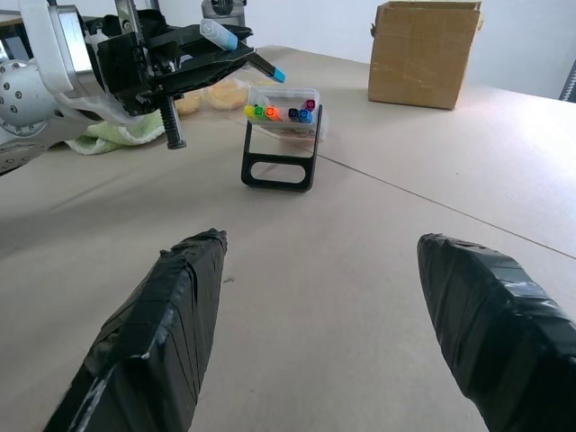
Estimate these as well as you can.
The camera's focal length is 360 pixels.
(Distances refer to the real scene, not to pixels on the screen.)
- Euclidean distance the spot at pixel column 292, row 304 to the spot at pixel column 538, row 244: 21.2 centimeters.
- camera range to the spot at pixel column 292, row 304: 24.9 centimeters.
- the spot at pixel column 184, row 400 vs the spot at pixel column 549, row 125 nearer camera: The spot at pixel column 184, row 400.
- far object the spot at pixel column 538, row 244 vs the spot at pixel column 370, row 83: The spot at pixel column 370, row 83.
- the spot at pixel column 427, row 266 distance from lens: 9.6 centimeters.
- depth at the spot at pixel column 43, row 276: 27.9 centimeters.
